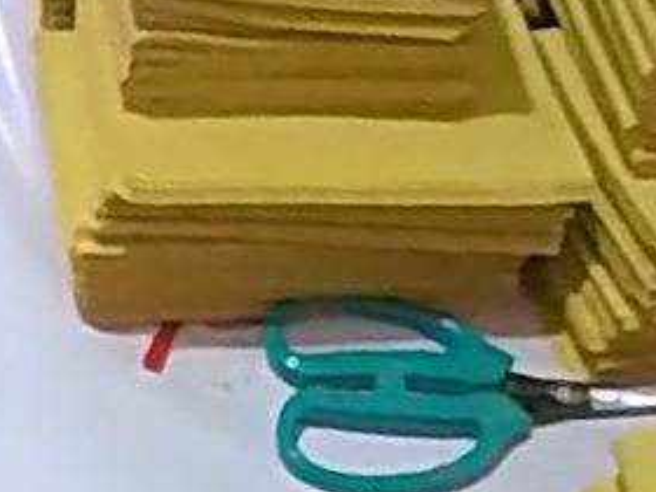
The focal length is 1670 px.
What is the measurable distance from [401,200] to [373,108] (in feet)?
0.118

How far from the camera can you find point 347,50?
556 millimetres

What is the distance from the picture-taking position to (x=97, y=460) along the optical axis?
1.783ft

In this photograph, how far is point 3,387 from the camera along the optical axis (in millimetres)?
558

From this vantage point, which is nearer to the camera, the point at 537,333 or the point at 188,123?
the point at 188,123

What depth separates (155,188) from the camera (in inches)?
20.73

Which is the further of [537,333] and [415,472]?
[537,333]

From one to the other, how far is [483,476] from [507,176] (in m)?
0.100

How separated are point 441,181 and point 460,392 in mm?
72

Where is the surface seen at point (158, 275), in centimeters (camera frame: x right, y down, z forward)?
(-5.7, 1.0, 55.8)

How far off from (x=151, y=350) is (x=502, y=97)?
0.488ft

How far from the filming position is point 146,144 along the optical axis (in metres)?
0.545

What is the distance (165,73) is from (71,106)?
70 millimetres

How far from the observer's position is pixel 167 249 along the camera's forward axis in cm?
55.0

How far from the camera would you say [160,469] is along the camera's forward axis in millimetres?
540

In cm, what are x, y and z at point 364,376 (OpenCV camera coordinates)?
(1.2, 4.4, 57.3)

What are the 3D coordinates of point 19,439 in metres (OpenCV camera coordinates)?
(-0.102, 0.064, 0.548)

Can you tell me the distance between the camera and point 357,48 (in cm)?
55.6

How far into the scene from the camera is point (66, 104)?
0.604 meters

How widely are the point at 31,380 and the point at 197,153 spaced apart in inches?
3.79
